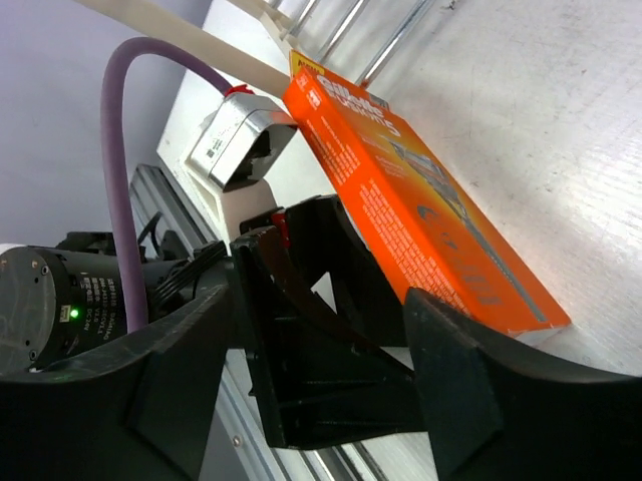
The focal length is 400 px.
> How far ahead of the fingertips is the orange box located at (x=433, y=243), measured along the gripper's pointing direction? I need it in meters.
0.016 meters.
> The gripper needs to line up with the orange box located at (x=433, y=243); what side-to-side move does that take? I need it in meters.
Right by 0.048 meters.
